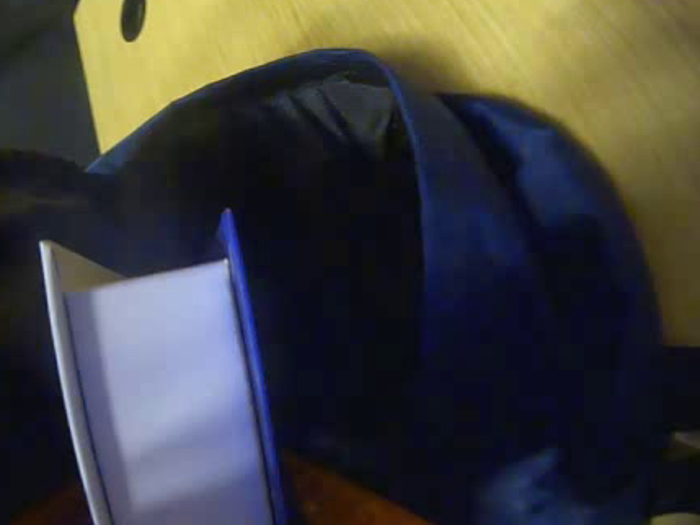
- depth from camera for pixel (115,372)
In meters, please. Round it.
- Approximately 0.08 meters.
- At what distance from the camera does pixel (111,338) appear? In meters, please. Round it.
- Roughly 0.09 meters from the viewpoint.
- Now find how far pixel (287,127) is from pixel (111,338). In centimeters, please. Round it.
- 13 centimeters
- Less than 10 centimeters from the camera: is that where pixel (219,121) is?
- No
